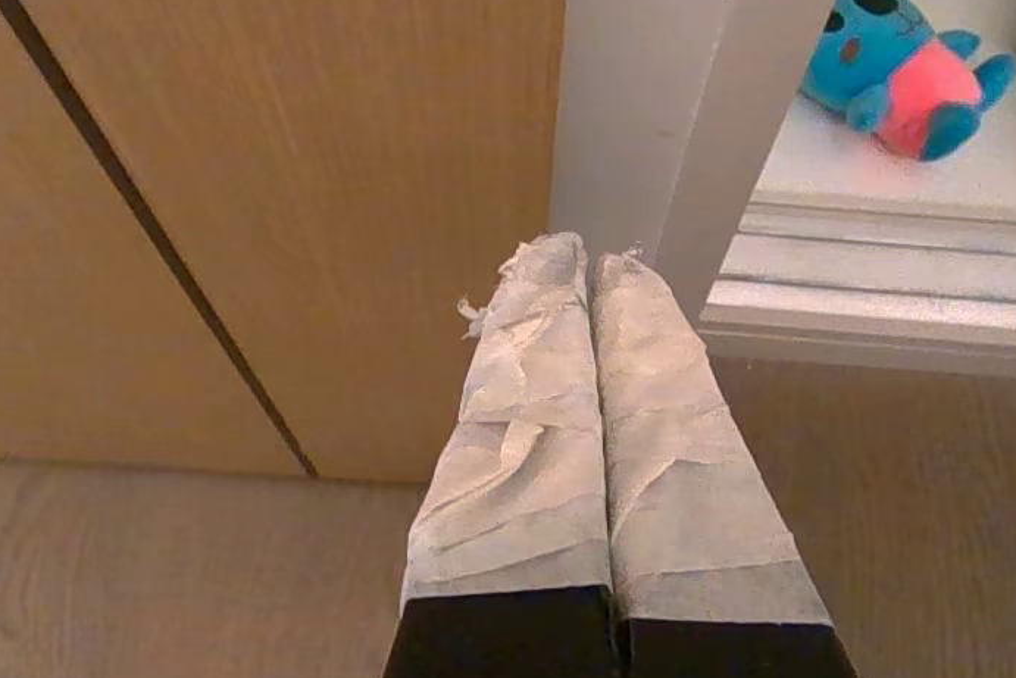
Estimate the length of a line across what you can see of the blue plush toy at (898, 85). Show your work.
True span ≈ 8.9 cm
Edges: (872, 132), (930, 28)
Span in pixels = √((930 - 872)² + (132 - 28)²) = 119 px
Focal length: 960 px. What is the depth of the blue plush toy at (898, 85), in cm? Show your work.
Depth = focal length × true span / span in pixels = 960 × 8.9 / 119 = 71.8 cm
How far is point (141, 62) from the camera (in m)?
0.276
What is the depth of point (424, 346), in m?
0.454
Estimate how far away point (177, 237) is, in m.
0.370
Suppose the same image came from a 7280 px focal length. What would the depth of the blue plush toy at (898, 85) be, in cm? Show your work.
Depth = focal length × true span / span in pixels = 7280 × 8.9 / 119 = 544.5 cm
